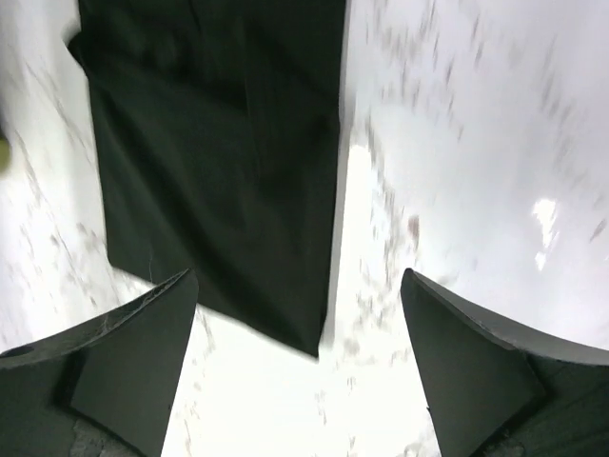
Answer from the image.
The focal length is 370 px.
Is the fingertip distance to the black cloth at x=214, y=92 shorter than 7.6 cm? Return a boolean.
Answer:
false
